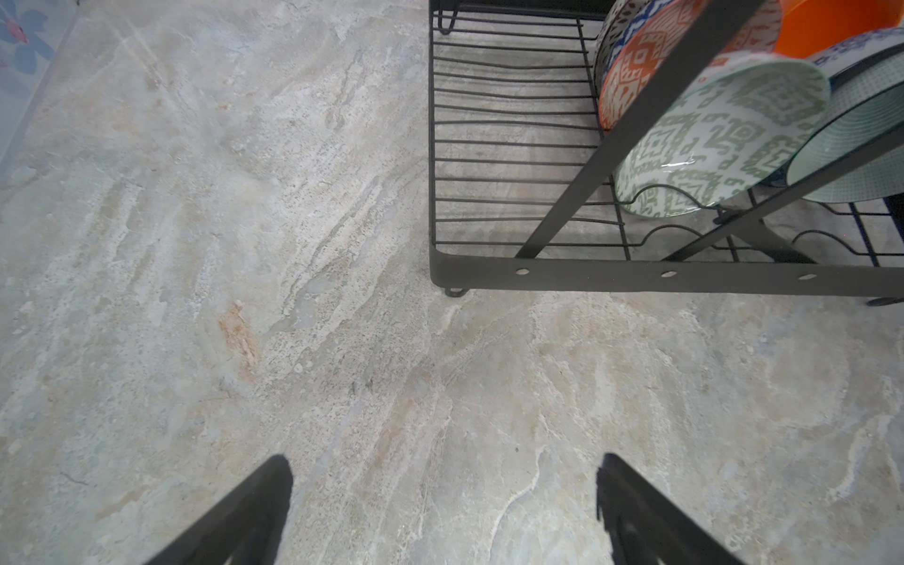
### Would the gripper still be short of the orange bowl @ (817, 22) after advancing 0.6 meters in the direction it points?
No

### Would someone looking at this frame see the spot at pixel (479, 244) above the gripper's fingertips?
Yes.

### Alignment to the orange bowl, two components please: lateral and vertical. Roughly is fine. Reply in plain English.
In the plane at right angles to the fingers, the tool must move to align with the orange bowl by 0.32 meters right and 0.15 meters up.

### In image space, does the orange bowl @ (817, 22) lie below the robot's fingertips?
No.

